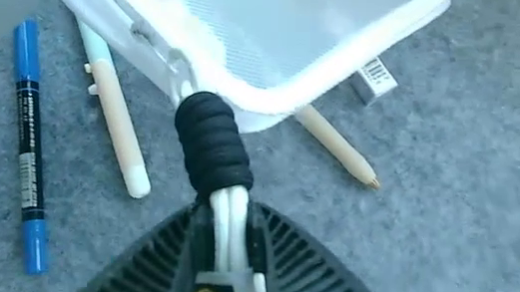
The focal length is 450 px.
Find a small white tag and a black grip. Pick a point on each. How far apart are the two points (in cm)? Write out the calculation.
Small white tag: pixel (370, 76), depth ≈ 25.2 cm
Black grip: pixel (213, 146), depth ≈ 12.6 cm
Gap across the image ≈ 8.3 cm
Depth gap = 25.2 − 12.6 = 12.6 cm
Distance = √(gap across the image² + depth gap²) = √(8.3² + 12.6²) = 15.1 cm
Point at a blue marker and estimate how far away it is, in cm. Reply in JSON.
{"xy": [28, 148], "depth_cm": 22.8}
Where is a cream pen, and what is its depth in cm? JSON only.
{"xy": [117, 119], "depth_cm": 23.8}
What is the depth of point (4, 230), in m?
0.224
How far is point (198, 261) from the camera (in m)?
0.117
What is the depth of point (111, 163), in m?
0.239
